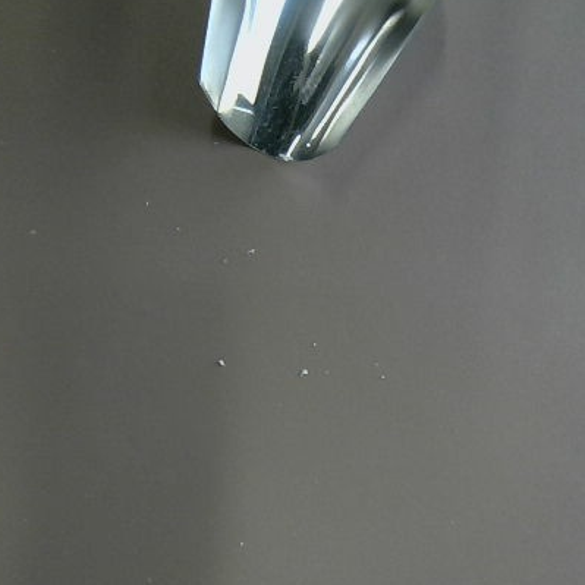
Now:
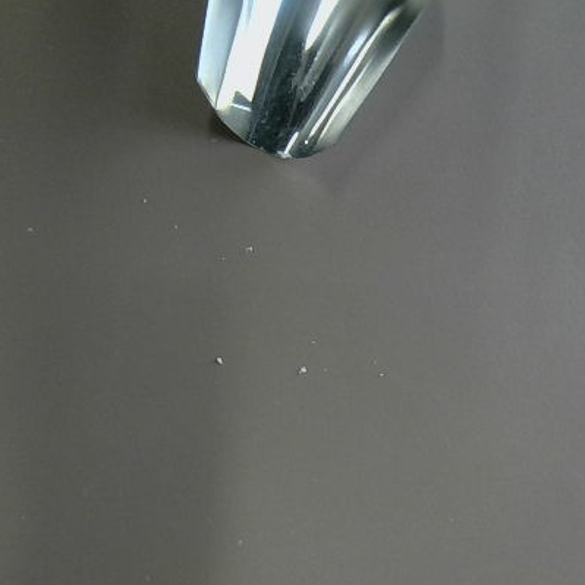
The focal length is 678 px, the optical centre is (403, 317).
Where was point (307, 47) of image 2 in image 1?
[309, 50]
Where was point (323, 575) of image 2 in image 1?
[324, 577]
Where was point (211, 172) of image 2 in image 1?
[213, 174]
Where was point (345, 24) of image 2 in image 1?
[347, 27]
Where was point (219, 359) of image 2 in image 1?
[221, 361]
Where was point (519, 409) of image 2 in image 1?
[520, 411]
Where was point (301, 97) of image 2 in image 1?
[303, 100]
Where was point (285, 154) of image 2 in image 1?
[287, 157]
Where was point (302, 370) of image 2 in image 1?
[304, 372]
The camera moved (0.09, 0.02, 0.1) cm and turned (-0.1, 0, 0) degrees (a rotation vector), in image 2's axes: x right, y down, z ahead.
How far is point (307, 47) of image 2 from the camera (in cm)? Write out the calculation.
Match in image 1: (309, 50)
Lens distortion: small
With the camera's turn undone = (309, 50) rotated by (0.1, 0, 0) degrees = (309, 49)
Parallax in x = 309 − 307 = 2 px, too small to triangulate
Depth ≈ 29.8 cm
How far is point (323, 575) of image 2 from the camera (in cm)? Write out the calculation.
Match in image 1: (324, 577)
Lens distortion: small
With the camera's turn undone = (324, 577) rotated by (0.1, 0, 0) degrees = (324, 576)
Parallax in x = 324 − 323 = 1 px, too small to triangulate
Depth ≈ 32.8 cm
